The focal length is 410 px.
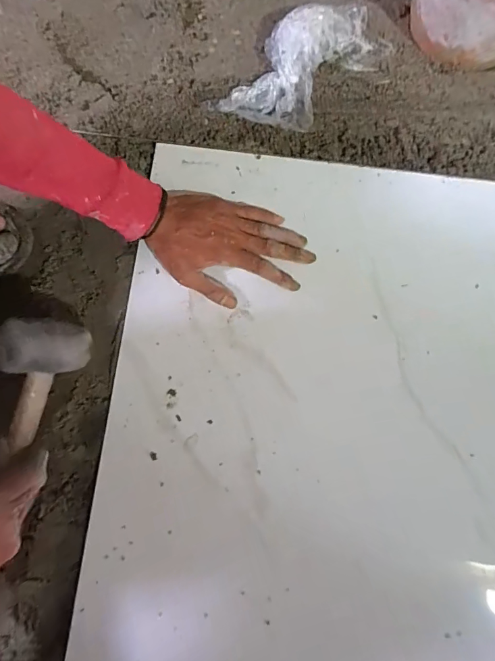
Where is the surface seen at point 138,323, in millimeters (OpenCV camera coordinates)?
(-128, -15, 476)

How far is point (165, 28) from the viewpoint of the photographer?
1.750 feet

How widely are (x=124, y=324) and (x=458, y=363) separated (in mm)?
388

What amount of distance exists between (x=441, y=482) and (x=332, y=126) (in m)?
0.449

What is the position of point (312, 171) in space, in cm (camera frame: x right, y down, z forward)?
(8.0, -20.5, 48.8)

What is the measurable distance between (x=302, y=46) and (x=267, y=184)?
0.627 feet

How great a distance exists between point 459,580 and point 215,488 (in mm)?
266

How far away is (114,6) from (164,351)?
1.666 feet

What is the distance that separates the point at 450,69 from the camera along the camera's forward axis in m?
0.526

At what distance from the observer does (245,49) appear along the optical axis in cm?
52.5

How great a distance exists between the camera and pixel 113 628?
45.2 centimetres

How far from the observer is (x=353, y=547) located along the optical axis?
0.462 m

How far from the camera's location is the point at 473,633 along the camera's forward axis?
0.463 meters

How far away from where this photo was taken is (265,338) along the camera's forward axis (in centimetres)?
47.4

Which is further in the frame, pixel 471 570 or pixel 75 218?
pixel 75 218

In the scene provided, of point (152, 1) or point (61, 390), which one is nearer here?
point (61, 390)

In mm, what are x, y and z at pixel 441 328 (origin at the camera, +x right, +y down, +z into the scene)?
(225, -10, 480)

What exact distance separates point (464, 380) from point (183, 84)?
524 millimetres

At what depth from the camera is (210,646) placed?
45.0 centimetres

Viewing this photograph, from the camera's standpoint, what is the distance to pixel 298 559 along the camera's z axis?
46.4cm
